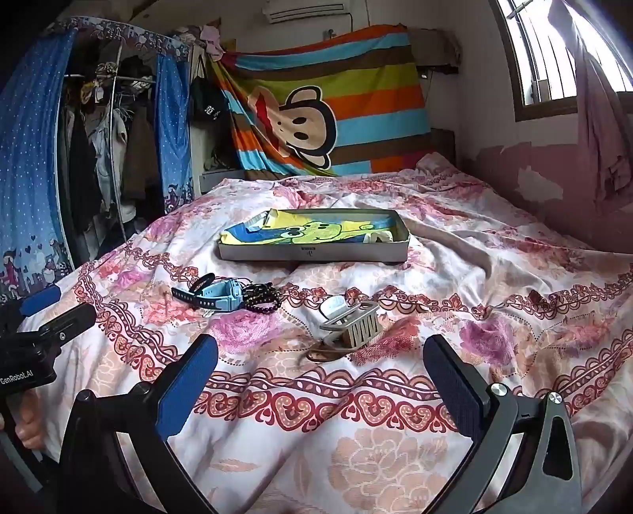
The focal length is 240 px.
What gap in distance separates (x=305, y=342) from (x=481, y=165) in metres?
1.689

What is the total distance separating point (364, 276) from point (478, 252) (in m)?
0.207

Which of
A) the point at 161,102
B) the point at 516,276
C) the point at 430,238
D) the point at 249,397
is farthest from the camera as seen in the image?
the point at 161,102

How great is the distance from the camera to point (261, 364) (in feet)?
0.653

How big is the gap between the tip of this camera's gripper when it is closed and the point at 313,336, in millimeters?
145

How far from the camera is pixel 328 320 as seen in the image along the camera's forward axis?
0.240 metres

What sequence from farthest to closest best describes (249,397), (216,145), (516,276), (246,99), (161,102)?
(216,145), (246,99), (161,102), (516,276), (249,397)

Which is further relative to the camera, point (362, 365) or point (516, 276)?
point (516, 276)

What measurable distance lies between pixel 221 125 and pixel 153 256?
1.450m

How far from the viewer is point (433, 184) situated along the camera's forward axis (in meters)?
1.291

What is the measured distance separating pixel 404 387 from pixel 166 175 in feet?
4.811

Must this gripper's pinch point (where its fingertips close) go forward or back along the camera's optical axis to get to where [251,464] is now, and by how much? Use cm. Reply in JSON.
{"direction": "back", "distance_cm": 1.8}

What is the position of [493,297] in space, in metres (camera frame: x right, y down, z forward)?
(0.256, 0.044, 0.287)

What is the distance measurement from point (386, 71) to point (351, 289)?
190.7 cm

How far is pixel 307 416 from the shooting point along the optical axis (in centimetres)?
15.0

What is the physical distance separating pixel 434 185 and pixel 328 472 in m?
1.475

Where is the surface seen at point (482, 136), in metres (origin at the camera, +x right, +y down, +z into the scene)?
(1.102, -0.879, 1.179)

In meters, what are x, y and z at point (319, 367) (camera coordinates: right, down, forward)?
(0.001, 0.080, 0.184)

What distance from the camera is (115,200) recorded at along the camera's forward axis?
35.49 inches

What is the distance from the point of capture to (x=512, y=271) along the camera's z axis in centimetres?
29.7

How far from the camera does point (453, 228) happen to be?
637mm

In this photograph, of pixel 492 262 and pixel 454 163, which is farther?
pixel 454 163

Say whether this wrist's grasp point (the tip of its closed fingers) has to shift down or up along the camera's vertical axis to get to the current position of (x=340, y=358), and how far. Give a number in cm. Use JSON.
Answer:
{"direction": "down", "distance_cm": 4.0}

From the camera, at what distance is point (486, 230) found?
0.553m

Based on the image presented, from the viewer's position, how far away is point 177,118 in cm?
106.3

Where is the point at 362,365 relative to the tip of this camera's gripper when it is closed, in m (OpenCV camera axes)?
(0.037, 0.047, 0.063)

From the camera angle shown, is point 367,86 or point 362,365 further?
point 367,86
